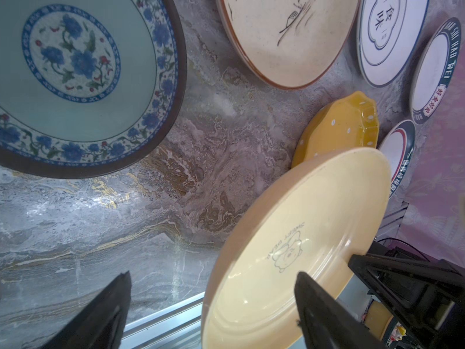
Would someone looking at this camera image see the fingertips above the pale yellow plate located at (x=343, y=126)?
no

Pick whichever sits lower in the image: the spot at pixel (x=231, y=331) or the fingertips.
the spot at pixel (x=231, y=331)

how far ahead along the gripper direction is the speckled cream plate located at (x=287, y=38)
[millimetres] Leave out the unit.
181

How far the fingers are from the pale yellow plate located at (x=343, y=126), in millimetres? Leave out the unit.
309

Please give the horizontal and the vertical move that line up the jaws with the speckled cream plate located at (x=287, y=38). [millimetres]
right 82; up 112

